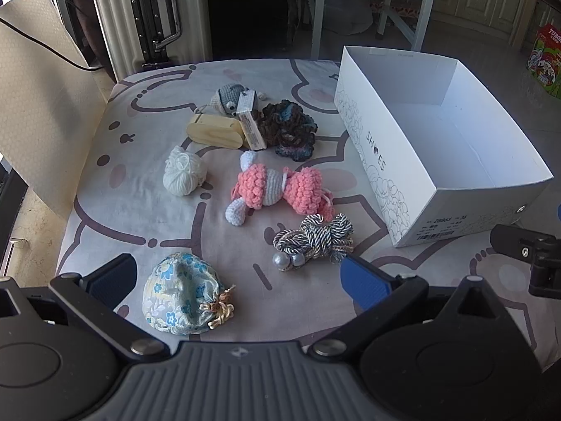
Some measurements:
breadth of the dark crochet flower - 91 mm
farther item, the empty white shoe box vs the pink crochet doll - the empty white shoe box
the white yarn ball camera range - 394 mm
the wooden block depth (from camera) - 449 mm
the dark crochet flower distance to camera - 419 mm
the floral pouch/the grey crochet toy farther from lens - the grey crochet toy
